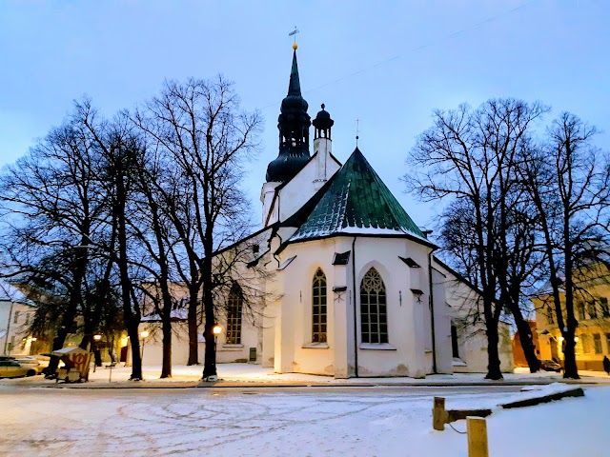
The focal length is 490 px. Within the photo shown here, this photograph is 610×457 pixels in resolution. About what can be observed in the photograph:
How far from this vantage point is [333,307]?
21.2 metres

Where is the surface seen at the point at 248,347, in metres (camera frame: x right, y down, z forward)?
(-3.81, 8.04, 32.81)

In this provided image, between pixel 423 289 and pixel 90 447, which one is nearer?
pixel 90 447

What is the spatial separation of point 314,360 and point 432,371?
5.96 metres

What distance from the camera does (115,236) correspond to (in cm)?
2250

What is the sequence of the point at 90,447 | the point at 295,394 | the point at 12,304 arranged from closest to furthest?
1. the point at 90,447
2. the point at 295,394
3. the point at 12,304

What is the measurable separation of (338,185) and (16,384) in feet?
54.4

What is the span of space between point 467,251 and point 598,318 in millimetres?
16256

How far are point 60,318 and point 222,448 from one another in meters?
29.4

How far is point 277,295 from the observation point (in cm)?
2386

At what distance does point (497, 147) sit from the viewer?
71.8 ft

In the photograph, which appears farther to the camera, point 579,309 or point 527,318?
point 579,309

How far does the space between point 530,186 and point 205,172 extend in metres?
15.0

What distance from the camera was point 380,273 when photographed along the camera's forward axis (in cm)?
2191

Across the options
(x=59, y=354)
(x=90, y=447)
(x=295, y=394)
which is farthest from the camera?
(x=59, y=354)

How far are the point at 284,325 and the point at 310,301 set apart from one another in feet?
5.41

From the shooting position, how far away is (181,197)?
21.5 meters

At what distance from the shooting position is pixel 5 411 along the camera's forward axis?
36.2 feet

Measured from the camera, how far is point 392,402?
38.7 ft

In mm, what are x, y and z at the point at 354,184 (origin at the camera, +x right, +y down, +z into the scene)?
(2434, -2198, 24219)

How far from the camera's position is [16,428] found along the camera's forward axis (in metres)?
8.85

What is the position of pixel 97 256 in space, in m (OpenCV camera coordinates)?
(-8.53, 1.16, 20.09)

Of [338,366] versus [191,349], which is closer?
[338,366]
